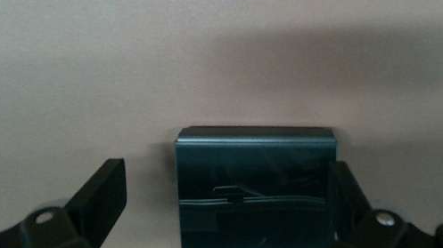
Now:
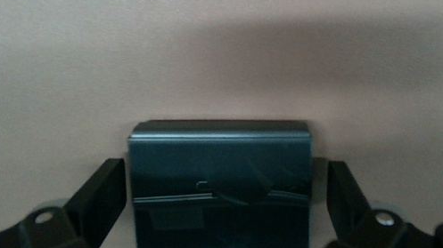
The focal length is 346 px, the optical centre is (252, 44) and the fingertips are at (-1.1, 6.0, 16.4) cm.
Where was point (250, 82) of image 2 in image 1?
[274, 89]
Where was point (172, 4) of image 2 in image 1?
[191, 12]
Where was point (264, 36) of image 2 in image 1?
[284, 44]
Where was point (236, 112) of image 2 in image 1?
[268, 119]
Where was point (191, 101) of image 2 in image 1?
[225, 109]
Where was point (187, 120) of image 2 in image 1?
[224, 126]
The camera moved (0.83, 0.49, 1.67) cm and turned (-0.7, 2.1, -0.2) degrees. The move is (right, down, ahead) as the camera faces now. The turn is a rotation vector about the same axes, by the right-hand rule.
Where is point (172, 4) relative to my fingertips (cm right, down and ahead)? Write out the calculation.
In image 1: (191, 12)
Lens distortion: small
Without the rotation = (191, 12) rotated by (0.7, -2.1, 0.2) degrees = (178, 7)
Shift in x = 178 - 172 = 6 px, too small to triangulate
Depth by eye ≈ 14.4 cm
Right of the camera = (x - centre x) × depth / focal length = (172 - 252) × 14.4 / 346 = -3.3 cm
Down from the camera = (y - centre y) × depth / focal length = (4 - 44) × 14.4 / 346 = -1.7 cm
From the fingertips = (right, down, depth) - fingertips = (-3.3, -1.7, 14.4) - (-1.1, 6.0, 16.4) = (-2.2, -7.7, -2.0) cm
If I closed now, would that point be between the fingertips? no
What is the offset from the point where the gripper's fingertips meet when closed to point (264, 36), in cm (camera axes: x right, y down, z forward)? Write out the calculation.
In image 1: (284, 44)
Lens distortion: small
Without the rotation = (284, 44) rotated by (0.7, -2.1, 0.2) degrees = (271, 40)
Shift in x = 271 - 264 = 7 px, too small to triangulate
Depth by eye ≈ 14.4 cm
Right of the camera = (x - centre x) × depth / focal length = (264 - 252) × 14.4 / 346 = 0.5 cm
Down from the camera = (y - centre y) × depth / focal length = (36 - 44) × 14.4 / 346 = -0.3 cm
From the fingertips = (right, down, depth) - fingertips = (0.5, -0.3, 14.4) - (-1.1, 6.0, 16.4) = (1.6, -6.3, -2.0) cm
If I closed now, would that point be between the fingertips? no
